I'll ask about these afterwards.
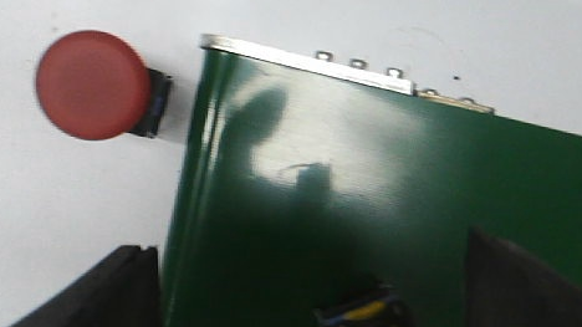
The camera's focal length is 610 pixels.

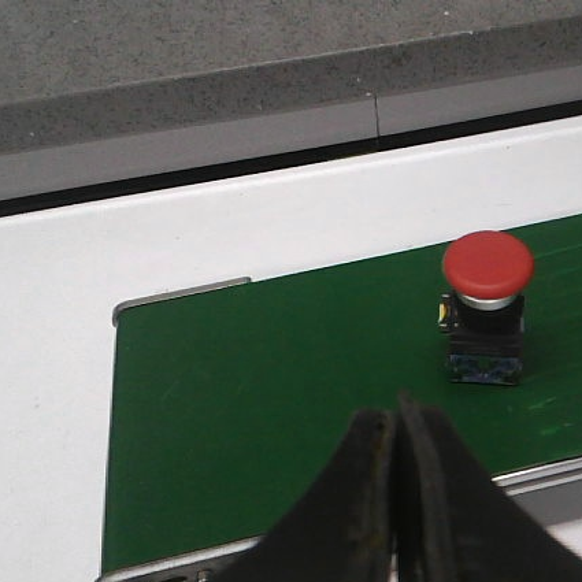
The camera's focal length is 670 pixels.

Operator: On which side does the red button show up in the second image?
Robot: Right.
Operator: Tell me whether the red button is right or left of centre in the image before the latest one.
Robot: Left.
